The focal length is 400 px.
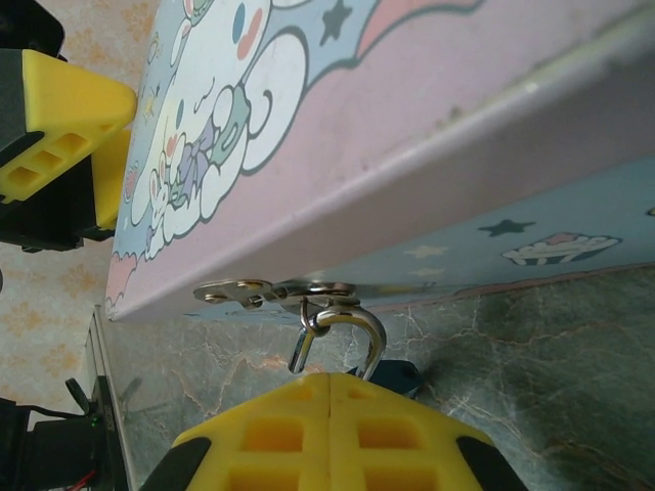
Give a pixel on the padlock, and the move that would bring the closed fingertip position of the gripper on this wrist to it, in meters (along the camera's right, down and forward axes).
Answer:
(343, 332), offset (0.004, -0.001, 0.057)

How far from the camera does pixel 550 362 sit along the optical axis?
0.09 metres

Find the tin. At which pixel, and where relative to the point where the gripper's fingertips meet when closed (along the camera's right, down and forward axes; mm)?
(409, 133), offset (6, -45, -59)

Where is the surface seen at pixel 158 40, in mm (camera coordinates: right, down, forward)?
(-64, -74, 146)

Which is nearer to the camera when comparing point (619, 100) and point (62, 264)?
point (619, 100)

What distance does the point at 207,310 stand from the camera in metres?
0.10

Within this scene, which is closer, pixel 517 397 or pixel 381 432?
pixel 381 432

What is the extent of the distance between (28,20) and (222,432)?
0.24 meters

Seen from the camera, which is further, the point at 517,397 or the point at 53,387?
the point at 53,387

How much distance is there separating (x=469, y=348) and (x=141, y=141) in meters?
0.12

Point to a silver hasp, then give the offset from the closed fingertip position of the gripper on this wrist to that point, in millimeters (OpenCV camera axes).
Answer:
(256, 295), offset (-16, -24, -12)

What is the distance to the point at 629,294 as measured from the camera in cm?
8.1

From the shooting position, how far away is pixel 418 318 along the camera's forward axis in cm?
12.3

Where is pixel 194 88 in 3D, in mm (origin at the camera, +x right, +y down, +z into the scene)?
(-32, -36, 92)

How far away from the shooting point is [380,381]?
0.11 metres

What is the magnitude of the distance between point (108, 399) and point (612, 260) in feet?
1.69

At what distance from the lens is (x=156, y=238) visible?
9.8cm

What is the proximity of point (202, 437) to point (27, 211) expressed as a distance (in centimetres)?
18.3

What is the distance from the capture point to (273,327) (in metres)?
0.19

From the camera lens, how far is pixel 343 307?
88 millimetres
